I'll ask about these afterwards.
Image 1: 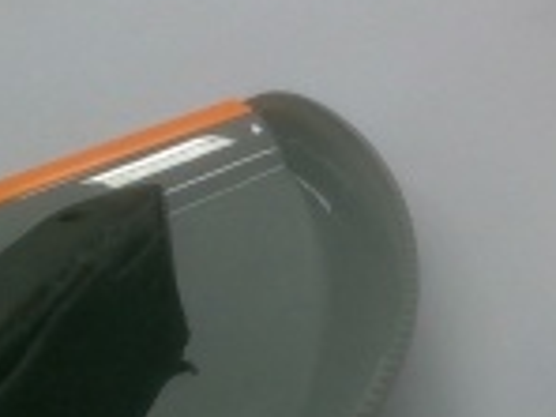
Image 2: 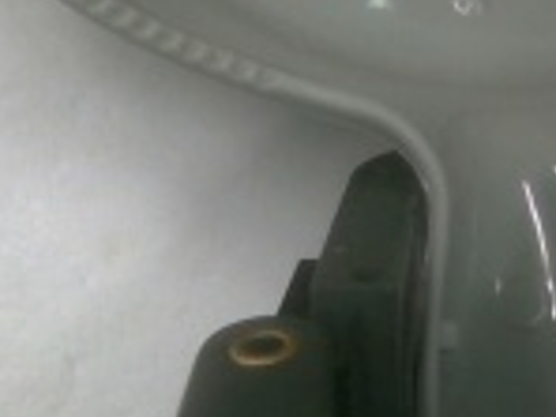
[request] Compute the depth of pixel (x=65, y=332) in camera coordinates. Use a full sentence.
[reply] Along the camera's viewing axis, pixel (x=65, y=332) is 117 millimeters out.
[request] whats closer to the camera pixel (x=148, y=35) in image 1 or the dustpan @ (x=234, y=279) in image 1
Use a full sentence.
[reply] In the depth comparison of pixel (x=148, y=35) in image 1 and the dustpan @ (x=234, y=279) in image 1, the closer one is the dustpan @ (x=234, y=279) in image 1.
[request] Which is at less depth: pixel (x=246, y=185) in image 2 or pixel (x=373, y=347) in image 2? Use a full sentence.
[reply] Of pixel (x=373, y=347) in image 2 and pixel (x=246, y=185) in image 2, the one nearer the lens is pixel (x=373, y=347) in image 2.
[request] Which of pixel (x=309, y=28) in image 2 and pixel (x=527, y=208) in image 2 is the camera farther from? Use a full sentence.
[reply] Looking at pixel (x=309, y=28) in image 2 and pixel (x=527, y=208) in image 2, the one further back is pixel (x=309, y=28) in image 2.
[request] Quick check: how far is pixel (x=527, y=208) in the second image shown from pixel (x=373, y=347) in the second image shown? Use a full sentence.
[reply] Pixel (x=373, y=347) in the second image shown lies at a distance from pixel (x=527, y=208) in the second image shown of about 24 millimeters.
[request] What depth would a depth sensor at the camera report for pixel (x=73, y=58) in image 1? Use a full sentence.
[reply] The camera depth at pixel (x=73, y=58) in image 1 is 305 millimeters.
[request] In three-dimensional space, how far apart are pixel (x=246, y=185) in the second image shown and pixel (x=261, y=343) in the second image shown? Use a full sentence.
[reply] The actual distance between pixel (x=246, y=185) in the second image shown and pixel (x=261, y=343) in the second image shown is close to 53 millimeters.
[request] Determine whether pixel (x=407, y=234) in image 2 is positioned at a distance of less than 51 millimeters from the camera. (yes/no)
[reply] No
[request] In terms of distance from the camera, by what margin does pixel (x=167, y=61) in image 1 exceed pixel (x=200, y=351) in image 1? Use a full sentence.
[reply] With pixel (x=200, y=351) in image 1 set to zero depth, pixel (x=167, y=61) in image 1 sits at 97 millimeters.
